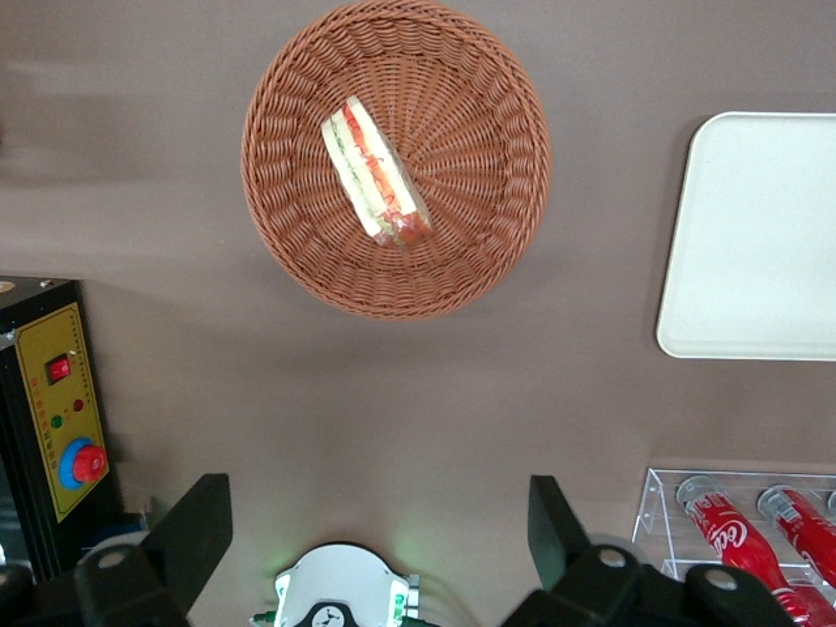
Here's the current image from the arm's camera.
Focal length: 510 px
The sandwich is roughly 5.2 centimeters across.
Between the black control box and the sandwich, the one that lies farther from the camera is the black control box.
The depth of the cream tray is 54.6 centimeters.
